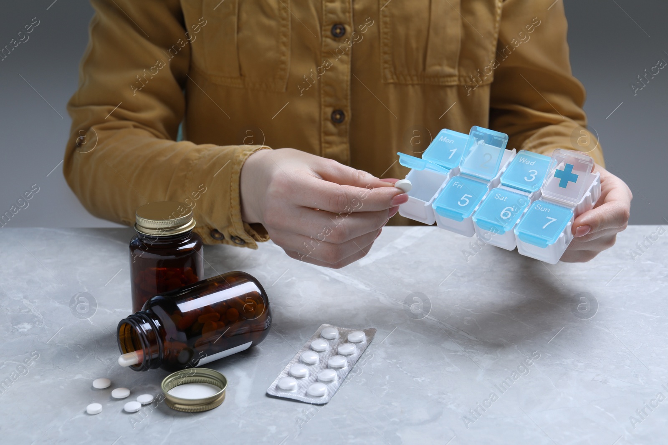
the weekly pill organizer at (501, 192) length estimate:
13 cm
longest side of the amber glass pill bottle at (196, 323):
10 cm
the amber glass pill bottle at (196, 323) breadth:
5 cm
